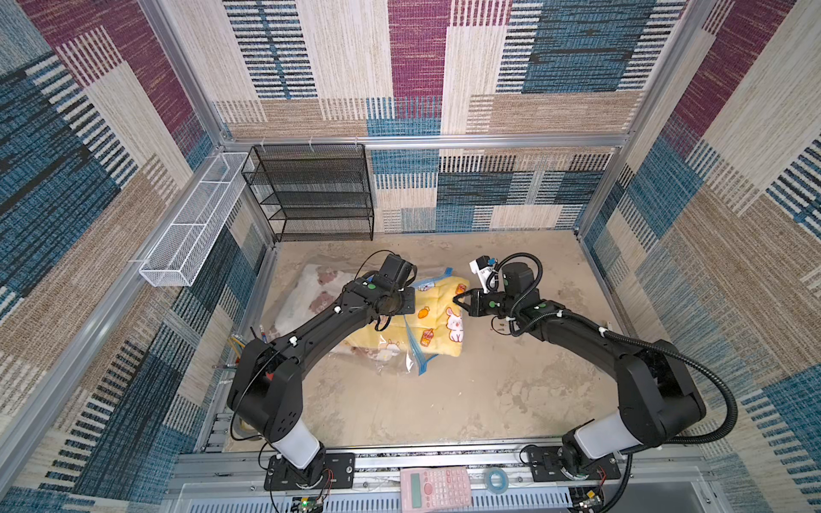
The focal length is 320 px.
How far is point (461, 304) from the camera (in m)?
0.848
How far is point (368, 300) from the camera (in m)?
0.593
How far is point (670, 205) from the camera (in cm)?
83.1
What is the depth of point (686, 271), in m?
0.788
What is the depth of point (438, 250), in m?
1.184
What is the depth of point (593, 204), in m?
1.139
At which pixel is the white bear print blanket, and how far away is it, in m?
(317, 284), 1.044 m
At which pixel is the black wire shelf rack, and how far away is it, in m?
(320, 191), 1.119 m
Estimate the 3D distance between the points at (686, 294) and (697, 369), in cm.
47.5
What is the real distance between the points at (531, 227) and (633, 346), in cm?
82.3
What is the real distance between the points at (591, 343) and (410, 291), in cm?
39.5
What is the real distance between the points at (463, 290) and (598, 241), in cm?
64.0
